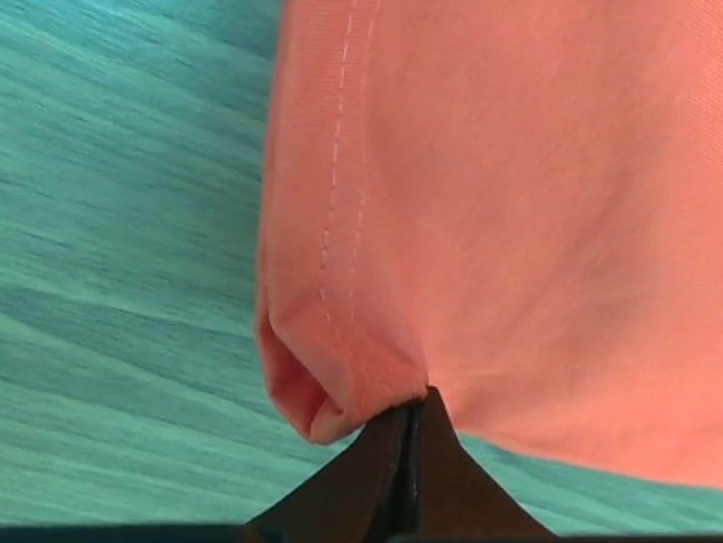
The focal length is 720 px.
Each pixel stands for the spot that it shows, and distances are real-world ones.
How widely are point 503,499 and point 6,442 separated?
13.7 cm

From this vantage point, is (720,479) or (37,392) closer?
(37,392)

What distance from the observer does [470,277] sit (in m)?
0.152

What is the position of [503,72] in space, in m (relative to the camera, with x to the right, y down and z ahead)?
(0.025, -0.034, 0.124)

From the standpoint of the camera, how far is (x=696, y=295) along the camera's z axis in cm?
15.4

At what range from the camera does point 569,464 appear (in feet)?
0.633

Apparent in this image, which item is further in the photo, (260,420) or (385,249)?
(260,420)

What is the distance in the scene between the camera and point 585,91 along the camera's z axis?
0.414ft

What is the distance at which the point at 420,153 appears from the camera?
134 millimetres

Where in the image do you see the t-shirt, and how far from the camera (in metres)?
(679, 138), 0.132 metres

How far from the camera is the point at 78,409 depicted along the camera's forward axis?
0.171m

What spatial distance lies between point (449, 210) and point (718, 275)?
0.063 metres

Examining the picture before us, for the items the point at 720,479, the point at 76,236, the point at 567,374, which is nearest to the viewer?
the point at 76,236

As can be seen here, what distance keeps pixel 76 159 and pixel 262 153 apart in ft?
0.105

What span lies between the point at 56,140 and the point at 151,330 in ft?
0.146

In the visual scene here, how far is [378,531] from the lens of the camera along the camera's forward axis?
0.251 ft

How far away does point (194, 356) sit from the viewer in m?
0.163

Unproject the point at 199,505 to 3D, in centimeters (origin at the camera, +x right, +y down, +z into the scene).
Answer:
(-4.3, 6.3, 19.5)
